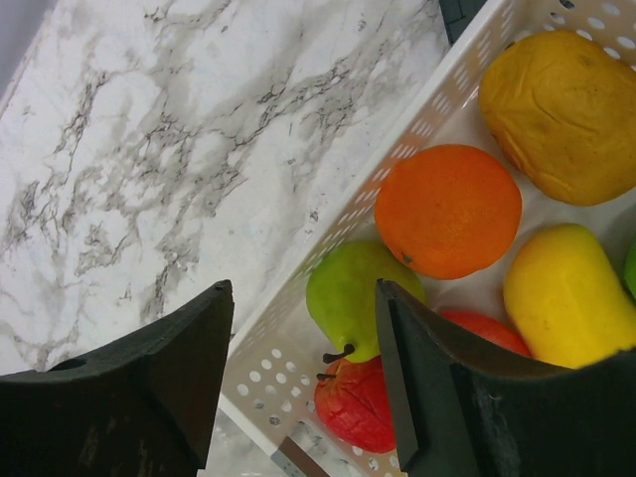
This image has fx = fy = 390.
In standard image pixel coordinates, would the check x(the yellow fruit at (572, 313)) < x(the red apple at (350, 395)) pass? no
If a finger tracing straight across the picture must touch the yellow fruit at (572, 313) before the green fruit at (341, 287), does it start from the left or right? right
